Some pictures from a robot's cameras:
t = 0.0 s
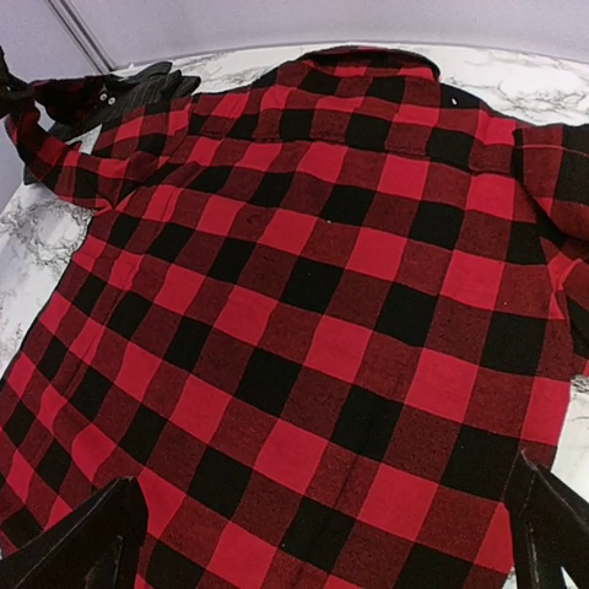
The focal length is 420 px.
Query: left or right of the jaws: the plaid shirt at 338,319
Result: right
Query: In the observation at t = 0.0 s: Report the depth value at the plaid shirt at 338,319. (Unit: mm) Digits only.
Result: 303
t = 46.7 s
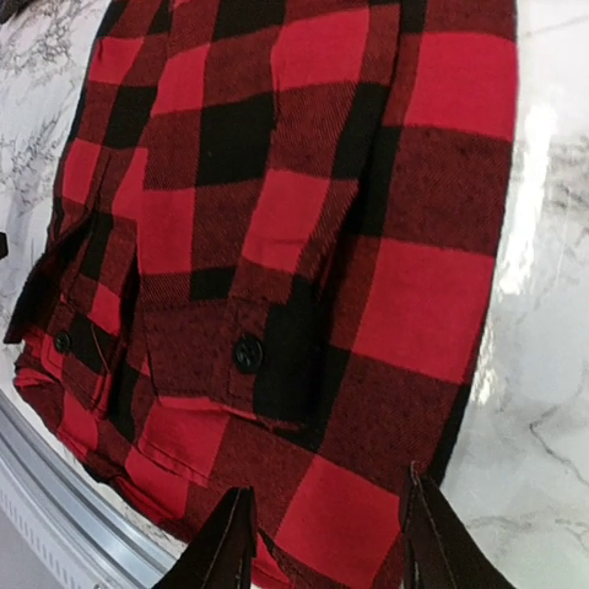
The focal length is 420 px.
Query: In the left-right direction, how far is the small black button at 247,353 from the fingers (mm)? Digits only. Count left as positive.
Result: +23
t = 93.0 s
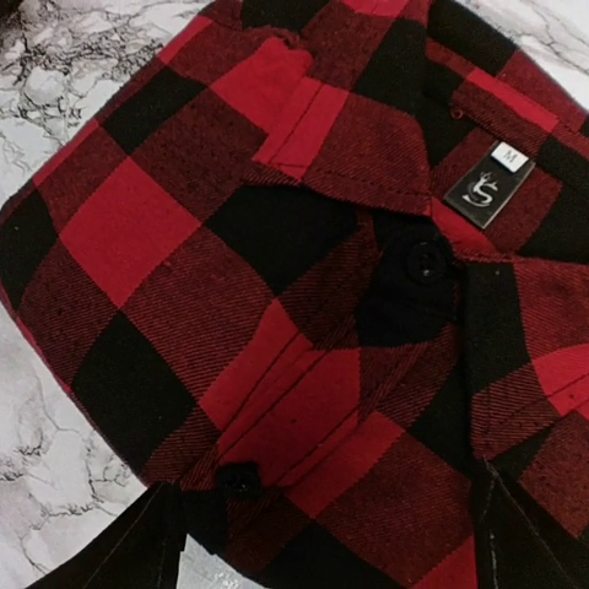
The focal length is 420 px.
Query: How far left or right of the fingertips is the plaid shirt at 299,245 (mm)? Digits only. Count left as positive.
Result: +5
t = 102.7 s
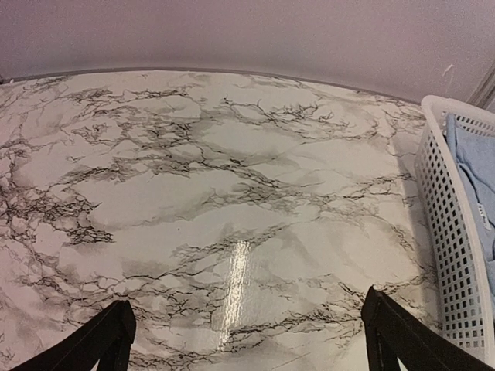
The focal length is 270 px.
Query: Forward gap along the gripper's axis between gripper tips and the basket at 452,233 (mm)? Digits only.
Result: 110
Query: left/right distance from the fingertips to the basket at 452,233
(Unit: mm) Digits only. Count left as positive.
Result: -223
